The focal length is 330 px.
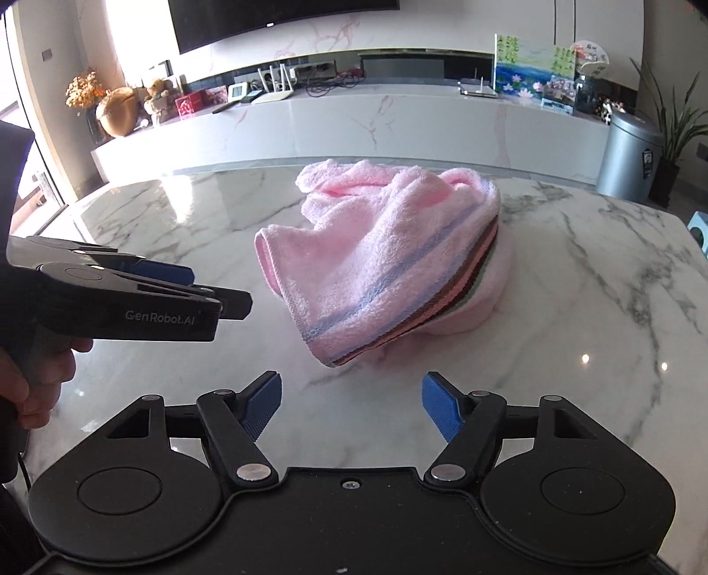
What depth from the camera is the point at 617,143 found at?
2.503ft

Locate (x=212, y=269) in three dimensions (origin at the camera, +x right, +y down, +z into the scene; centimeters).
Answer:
(-13.6, -2.5, 28.6)

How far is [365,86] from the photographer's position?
1.188 m

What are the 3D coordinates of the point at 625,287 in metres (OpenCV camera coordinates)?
(0.272, -0.009, 0.247)

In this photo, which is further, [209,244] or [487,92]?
[487,92]

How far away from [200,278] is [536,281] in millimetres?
310

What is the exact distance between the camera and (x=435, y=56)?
3.561ft

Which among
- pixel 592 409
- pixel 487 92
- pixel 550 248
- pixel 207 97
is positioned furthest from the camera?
pixel 207 97

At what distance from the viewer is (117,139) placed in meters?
1.438

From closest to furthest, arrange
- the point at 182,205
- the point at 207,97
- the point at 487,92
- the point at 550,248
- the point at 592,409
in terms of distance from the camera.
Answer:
1. the point at 592,409
2. the point at 550,248
3. the point at 182,205
4. the point at 487,92
5. the point at 207,97

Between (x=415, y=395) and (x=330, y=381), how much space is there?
5.9cm

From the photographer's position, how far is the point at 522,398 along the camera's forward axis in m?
0.196

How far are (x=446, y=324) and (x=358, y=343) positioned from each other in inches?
2.99

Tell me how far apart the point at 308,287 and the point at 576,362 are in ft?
0.680

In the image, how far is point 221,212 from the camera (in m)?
0.360

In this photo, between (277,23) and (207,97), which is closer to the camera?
(277,23)

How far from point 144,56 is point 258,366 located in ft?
6.836

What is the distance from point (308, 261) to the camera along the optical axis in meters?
0.211

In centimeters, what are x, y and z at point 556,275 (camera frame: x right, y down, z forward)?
(19.0, -2.0, 26.9)

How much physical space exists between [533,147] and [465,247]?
1157 mm

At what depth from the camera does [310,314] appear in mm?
187

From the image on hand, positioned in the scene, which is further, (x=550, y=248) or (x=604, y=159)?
(x=604, y=159)

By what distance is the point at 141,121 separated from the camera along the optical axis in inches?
55.54
